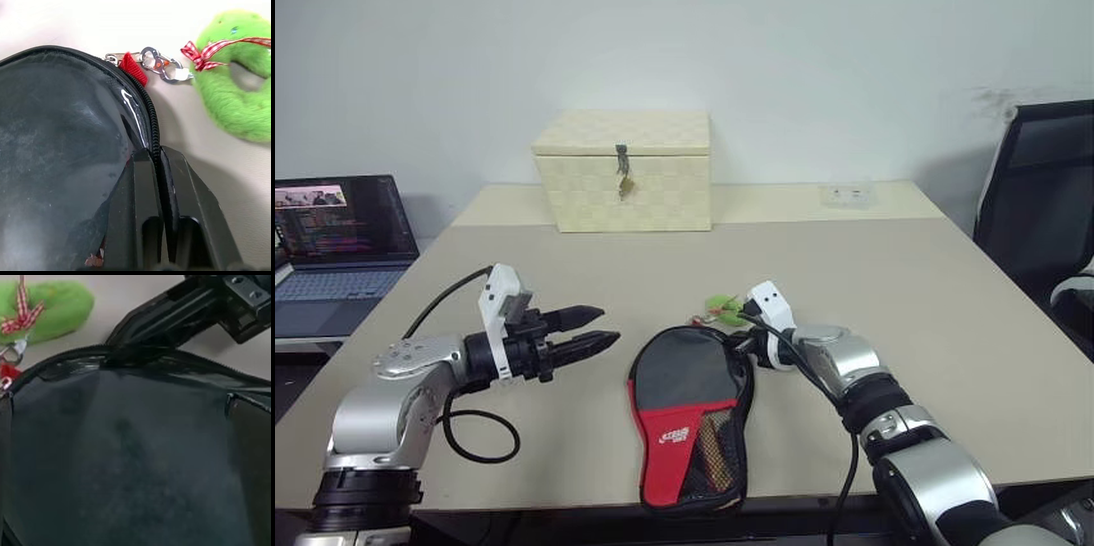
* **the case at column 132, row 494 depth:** 9.8 inches
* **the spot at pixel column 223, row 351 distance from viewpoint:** 13.6 inches
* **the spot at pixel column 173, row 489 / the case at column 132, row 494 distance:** 0.8 inches
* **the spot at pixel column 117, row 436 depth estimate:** 10.6 inches
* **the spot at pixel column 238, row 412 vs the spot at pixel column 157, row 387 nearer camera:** the spot at pixel column 238, row 412
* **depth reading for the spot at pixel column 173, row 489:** 9.9 inches
